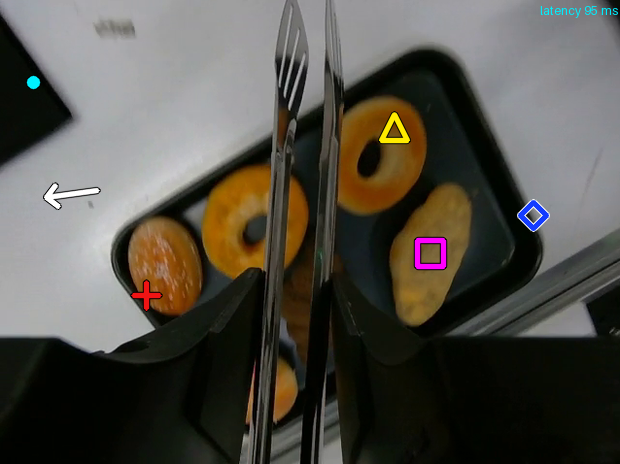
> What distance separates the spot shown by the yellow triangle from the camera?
0.306 m.
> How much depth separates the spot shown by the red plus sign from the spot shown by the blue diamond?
0.066 m.
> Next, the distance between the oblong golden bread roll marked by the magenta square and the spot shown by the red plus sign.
0.237 m.
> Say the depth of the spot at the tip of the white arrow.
0.322 m.
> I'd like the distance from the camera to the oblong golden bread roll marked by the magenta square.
0.325 m.
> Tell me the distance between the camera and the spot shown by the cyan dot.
0.297 m.
